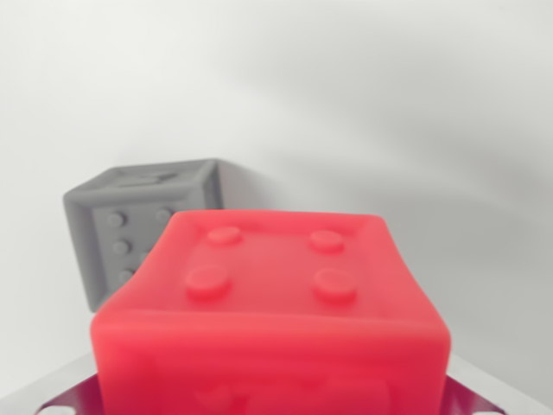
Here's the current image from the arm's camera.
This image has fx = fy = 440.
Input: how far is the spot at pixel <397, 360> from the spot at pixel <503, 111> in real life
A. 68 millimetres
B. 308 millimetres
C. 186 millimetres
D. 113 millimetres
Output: C. 186 millimetres
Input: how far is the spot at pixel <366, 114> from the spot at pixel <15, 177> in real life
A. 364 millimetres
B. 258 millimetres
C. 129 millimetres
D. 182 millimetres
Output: D. 182 millimetres
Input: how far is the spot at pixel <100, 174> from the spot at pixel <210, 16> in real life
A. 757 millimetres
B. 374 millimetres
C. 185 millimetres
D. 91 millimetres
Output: D. 91 millimetres
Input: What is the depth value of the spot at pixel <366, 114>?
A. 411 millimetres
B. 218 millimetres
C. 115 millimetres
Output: B. 218 millimetres
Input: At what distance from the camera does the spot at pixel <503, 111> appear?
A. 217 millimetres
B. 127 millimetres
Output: A. 217 millimetres
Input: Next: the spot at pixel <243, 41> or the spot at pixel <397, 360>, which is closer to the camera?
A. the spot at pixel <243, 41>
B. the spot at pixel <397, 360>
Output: B. the spot at pixel <397, 360>
